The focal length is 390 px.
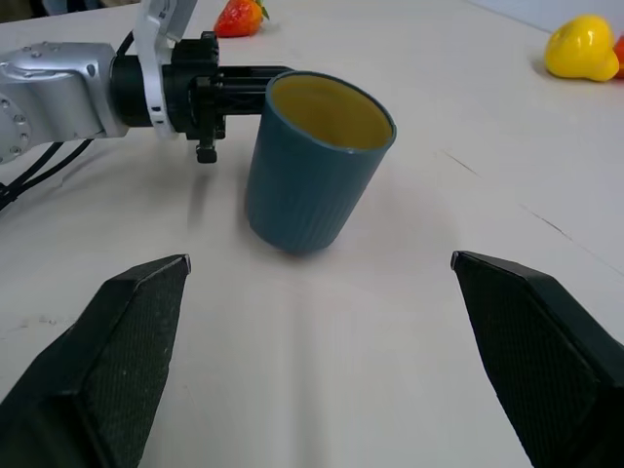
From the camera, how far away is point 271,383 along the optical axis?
203mm

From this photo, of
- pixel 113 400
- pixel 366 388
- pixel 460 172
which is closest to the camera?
pixel 113 400

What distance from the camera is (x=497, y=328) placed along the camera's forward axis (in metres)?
0.081

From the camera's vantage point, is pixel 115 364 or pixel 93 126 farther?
pixel 93 126

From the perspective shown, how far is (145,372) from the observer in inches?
2.95

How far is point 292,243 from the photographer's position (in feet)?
0.791

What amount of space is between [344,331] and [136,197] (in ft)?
0.591

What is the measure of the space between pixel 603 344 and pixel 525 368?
1.5 centimetres

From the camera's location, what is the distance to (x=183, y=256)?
0.324ft

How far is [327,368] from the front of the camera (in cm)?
21.3

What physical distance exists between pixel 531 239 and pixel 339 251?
155 mm

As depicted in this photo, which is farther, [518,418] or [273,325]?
[273,325]

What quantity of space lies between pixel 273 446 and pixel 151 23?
237 mm

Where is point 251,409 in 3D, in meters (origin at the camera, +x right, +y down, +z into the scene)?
(-0.028, 0.089, 0.193)

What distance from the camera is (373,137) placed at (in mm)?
226

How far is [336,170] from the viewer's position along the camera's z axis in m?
0.201

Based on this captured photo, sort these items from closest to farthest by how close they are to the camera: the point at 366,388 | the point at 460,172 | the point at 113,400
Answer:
the point at 113,400 < the point at 366,388 < the point at 460,172

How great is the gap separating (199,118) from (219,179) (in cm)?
7.0

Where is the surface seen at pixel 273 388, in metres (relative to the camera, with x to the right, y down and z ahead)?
(-0.017, 0.082, 0.202)

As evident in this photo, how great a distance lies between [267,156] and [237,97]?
0.167 feet

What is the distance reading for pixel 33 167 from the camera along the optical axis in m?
0.278

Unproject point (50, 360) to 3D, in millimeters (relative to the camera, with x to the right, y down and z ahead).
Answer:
(-40, 20, 59)

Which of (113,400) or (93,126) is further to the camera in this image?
(93,126)
